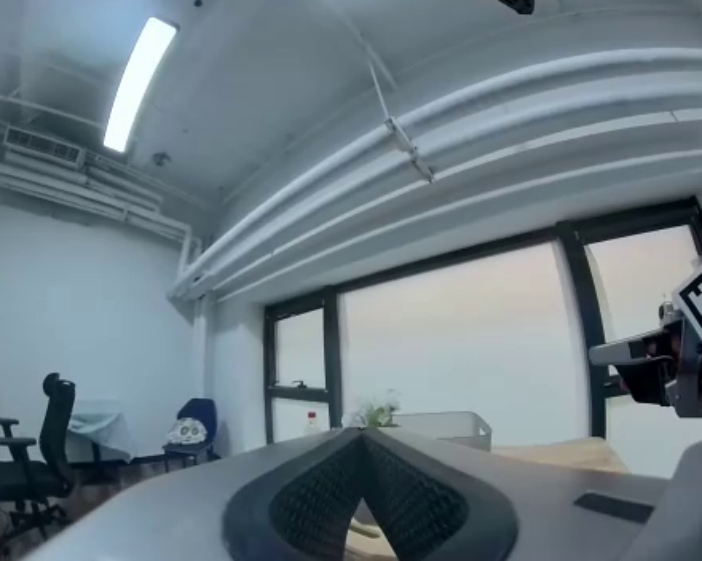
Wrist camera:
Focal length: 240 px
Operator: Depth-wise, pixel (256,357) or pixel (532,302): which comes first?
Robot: pixel (532,302)
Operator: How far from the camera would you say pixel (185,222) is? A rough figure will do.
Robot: approximately 2.5 meters
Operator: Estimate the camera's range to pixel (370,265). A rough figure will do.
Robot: approximately 1.6 meters
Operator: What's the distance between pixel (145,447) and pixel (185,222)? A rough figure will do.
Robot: approximately 2.5 meters
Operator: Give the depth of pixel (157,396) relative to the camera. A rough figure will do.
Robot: approximately 1.9 meters
